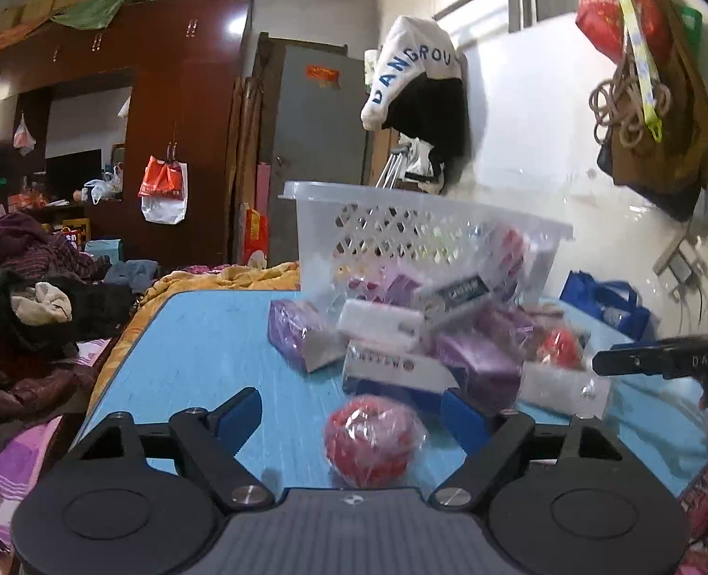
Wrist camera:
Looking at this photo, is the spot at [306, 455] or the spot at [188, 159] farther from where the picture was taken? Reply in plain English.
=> I'd go with the spot at [188, 159].
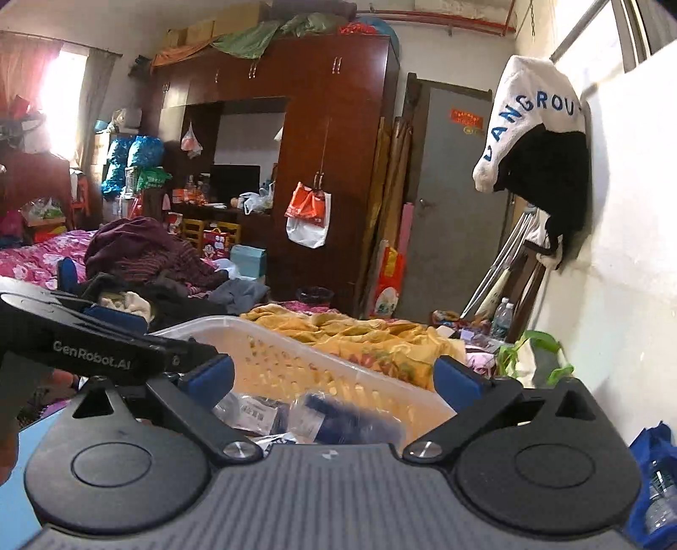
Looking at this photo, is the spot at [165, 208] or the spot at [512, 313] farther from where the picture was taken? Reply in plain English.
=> I'd go with the spot at [165, 208].
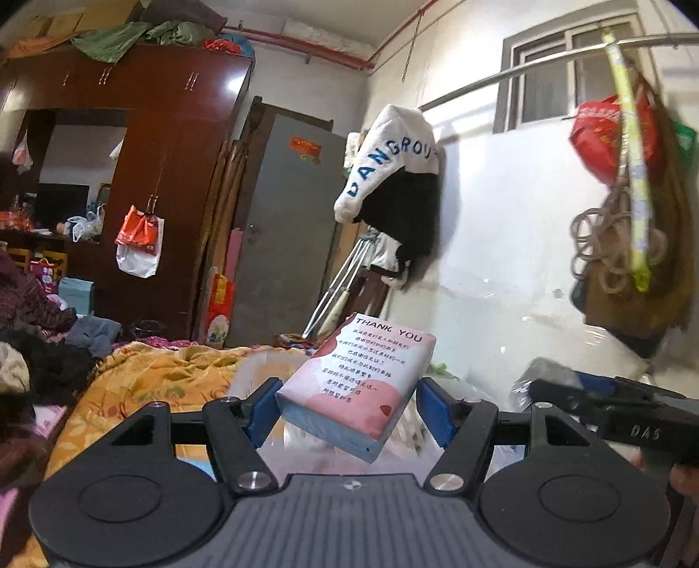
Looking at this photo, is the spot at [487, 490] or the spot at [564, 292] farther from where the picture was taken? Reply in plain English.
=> I'd go with the spot at [564, 292].
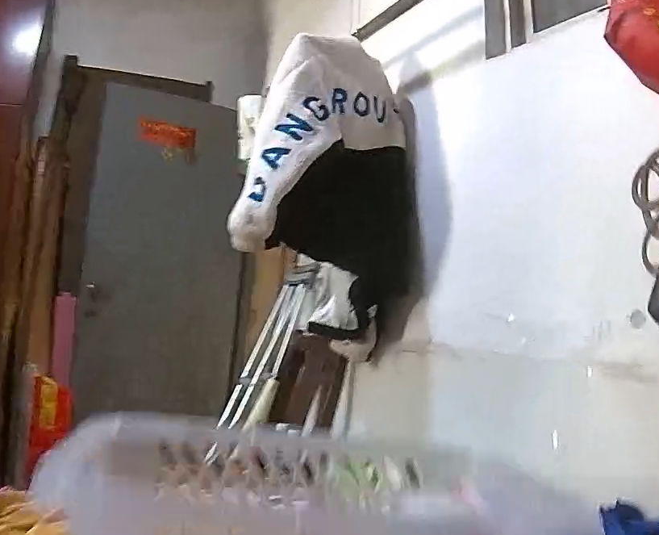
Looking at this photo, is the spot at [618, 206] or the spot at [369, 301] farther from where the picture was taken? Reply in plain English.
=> I'd go with the spot at [369, 301].
